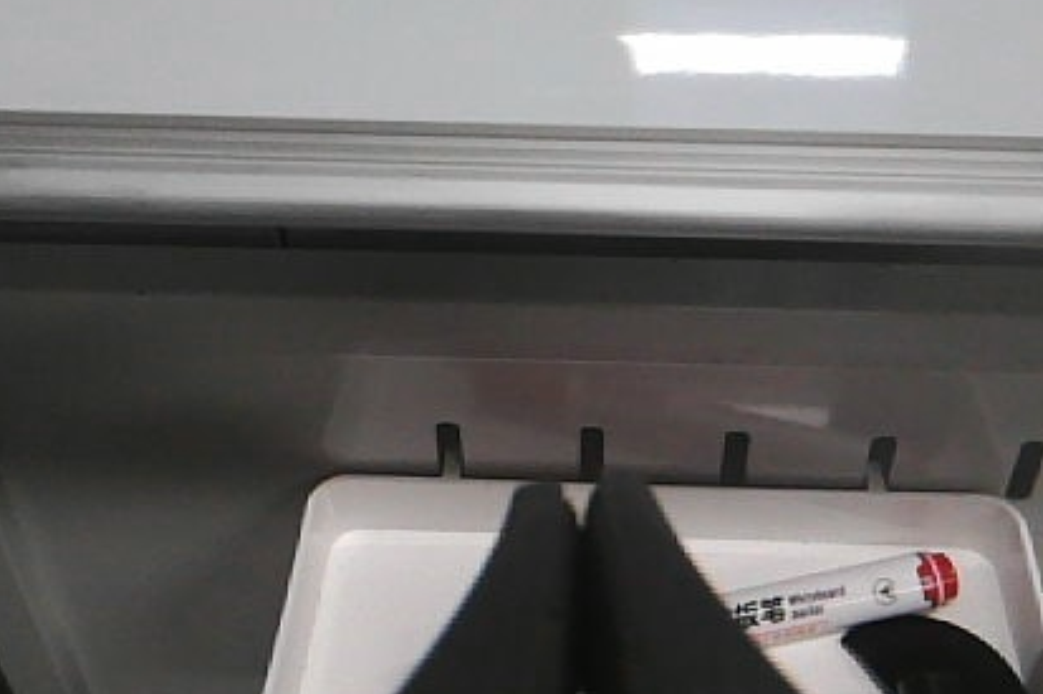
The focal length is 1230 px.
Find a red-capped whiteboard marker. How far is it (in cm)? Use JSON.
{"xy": [842, 599], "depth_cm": 35.2}
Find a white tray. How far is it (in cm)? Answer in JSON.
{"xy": [362, 619], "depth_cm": 34.9}
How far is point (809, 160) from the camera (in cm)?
24.6
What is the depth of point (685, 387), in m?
0.340
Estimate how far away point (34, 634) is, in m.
0.401
